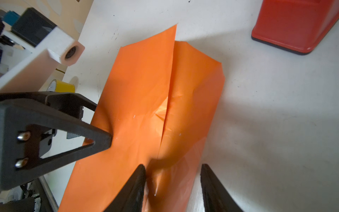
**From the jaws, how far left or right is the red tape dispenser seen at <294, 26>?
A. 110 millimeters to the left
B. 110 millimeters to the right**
B

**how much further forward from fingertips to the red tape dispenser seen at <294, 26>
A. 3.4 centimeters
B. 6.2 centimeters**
B

